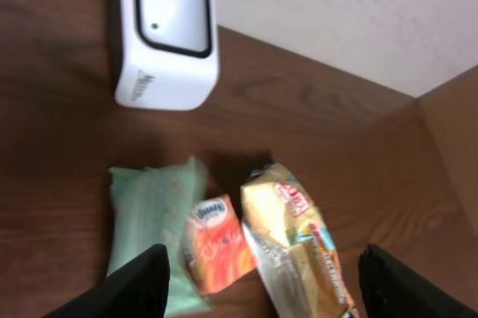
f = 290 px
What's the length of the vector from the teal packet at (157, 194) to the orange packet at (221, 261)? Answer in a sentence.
The 3D distance between the teal packet at (157, 194) and the orange packet at (221, 261) comes to 78 mm.
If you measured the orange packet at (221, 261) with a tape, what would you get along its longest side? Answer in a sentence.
In the real world, the longest dimension of the orange packet at (221, 261) is about 72 mm.
